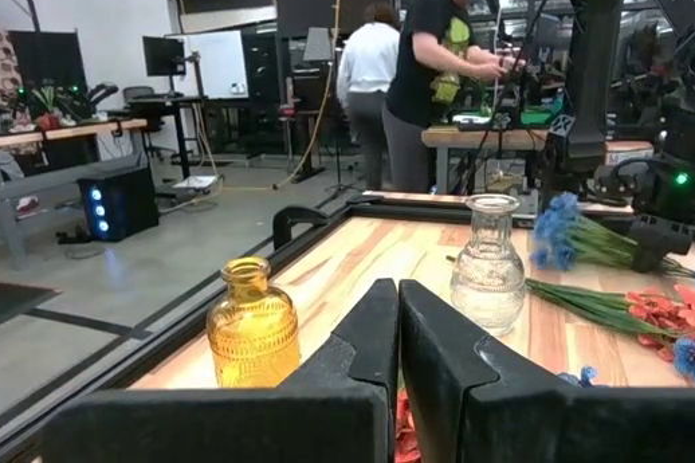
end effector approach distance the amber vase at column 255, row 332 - 15 centimeters
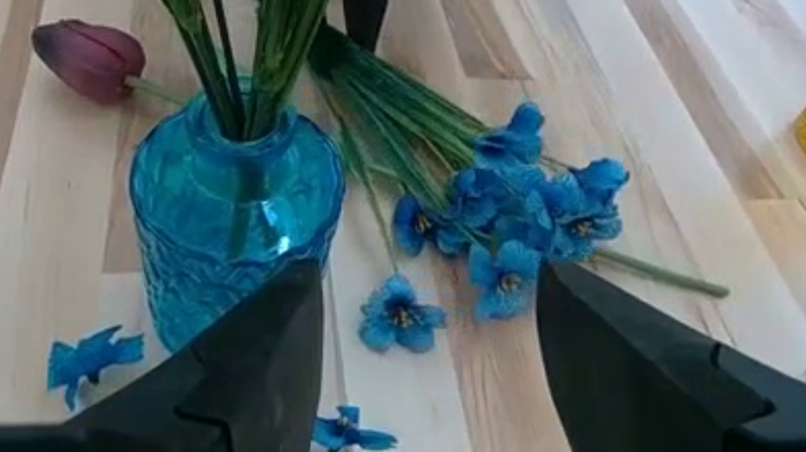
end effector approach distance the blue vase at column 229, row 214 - 8 centimeters
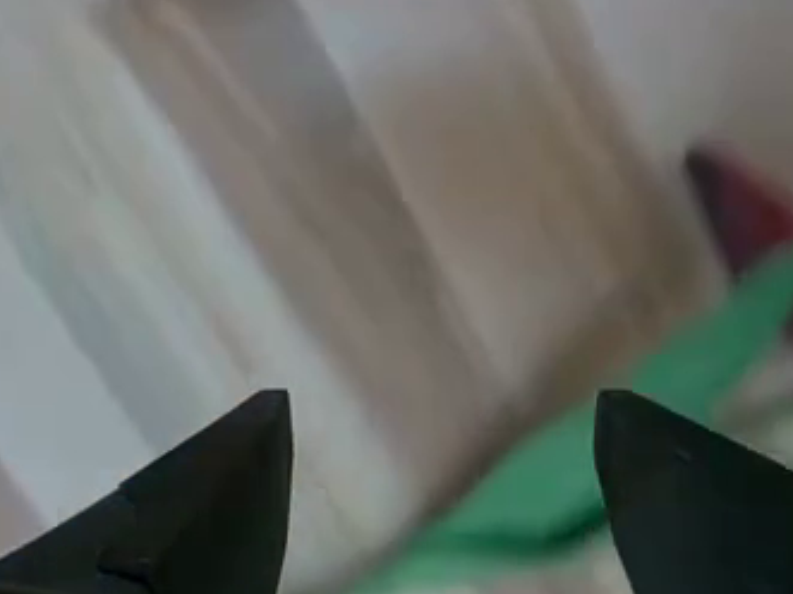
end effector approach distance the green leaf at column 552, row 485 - 4 centimeters
